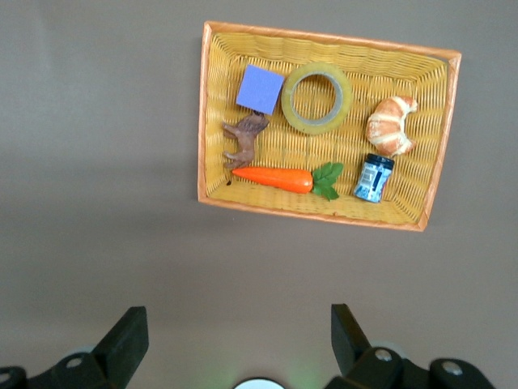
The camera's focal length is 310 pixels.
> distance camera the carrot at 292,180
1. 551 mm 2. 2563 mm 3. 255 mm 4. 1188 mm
1
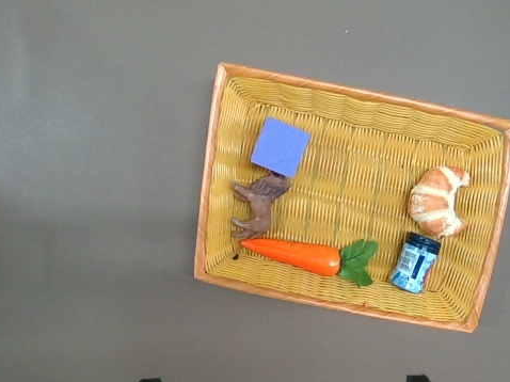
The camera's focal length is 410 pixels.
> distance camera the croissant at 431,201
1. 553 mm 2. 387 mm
1
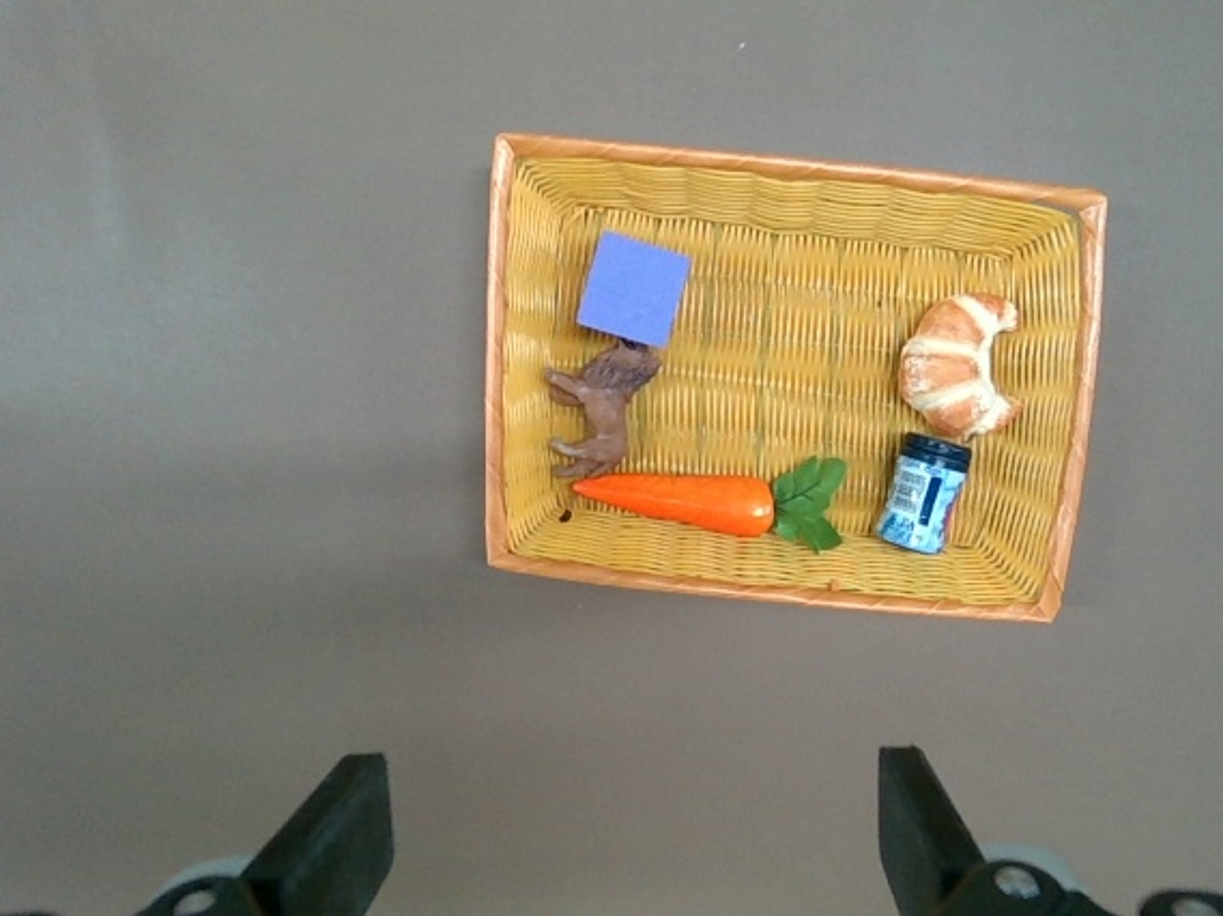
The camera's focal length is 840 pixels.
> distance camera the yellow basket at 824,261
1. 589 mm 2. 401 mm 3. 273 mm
1
